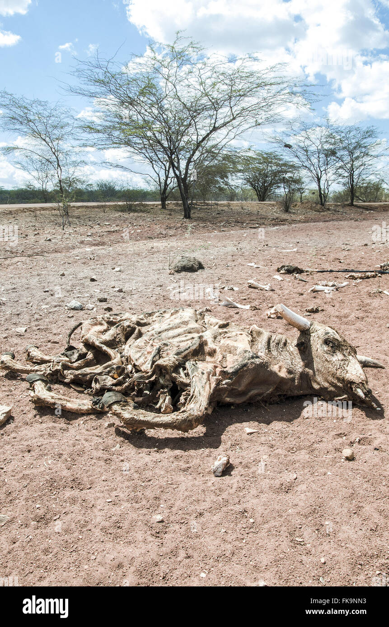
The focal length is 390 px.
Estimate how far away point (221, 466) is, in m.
2.766
